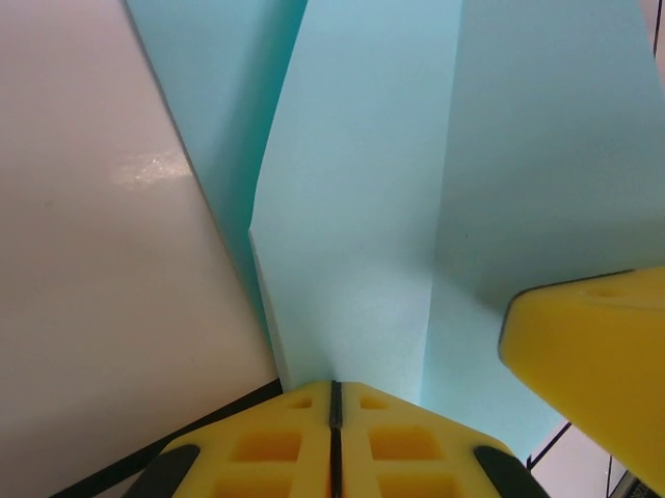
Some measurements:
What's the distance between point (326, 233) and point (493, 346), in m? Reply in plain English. Close to 0.070 metres.
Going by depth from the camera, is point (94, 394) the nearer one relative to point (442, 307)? Yes.
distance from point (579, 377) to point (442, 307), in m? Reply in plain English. About 0.041 metres apart.
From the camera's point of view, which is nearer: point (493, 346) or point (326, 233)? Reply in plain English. That's point (326, 233).
